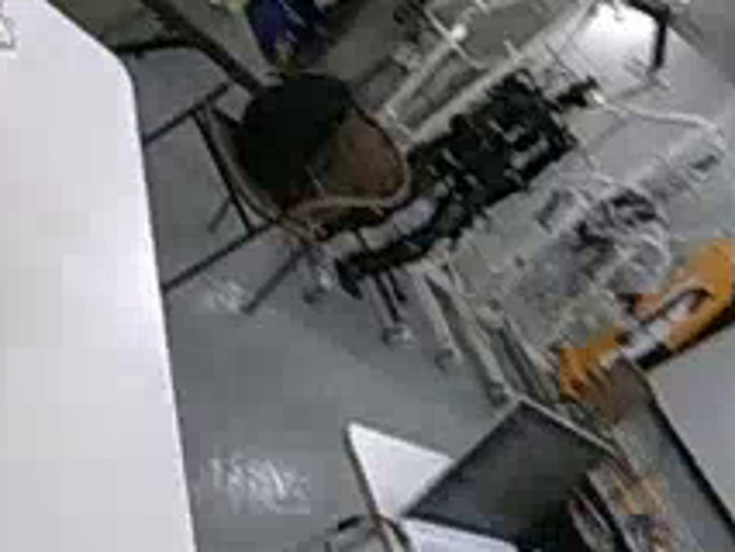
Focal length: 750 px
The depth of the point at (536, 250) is 513 centimeters.
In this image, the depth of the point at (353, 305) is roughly 355 centimeters.
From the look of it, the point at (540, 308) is 545 centimeters from the camera.
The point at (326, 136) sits 220 centimeters from the camera.
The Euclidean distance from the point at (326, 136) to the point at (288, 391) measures 91 centimeters.
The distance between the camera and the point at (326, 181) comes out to 237 centimeters.
